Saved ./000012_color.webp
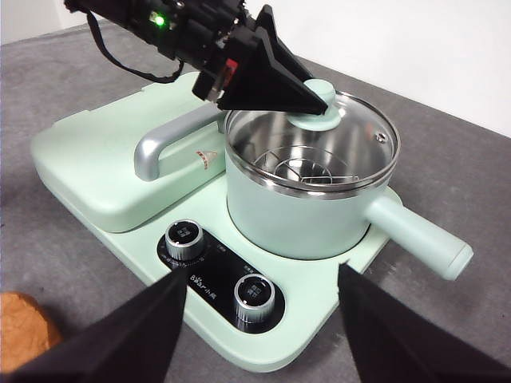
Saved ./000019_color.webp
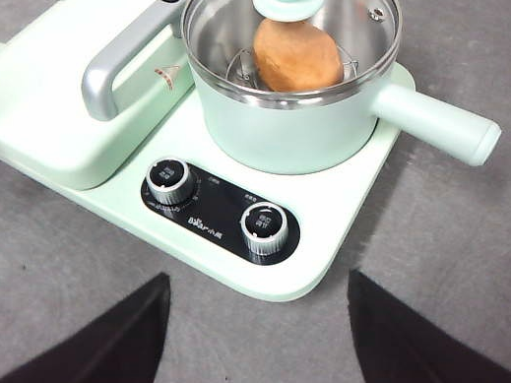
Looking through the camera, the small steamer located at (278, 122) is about 299 mm away.
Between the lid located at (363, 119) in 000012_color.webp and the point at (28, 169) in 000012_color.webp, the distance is 433 mm.
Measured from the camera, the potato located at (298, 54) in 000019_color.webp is 312 mm away.
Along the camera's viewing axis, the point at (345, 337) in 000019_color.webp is 341 mm out.
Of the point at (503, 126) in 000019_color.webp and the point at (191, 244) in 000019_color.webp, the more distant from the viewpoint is the point at (503, 126) in 000019_color.webp.
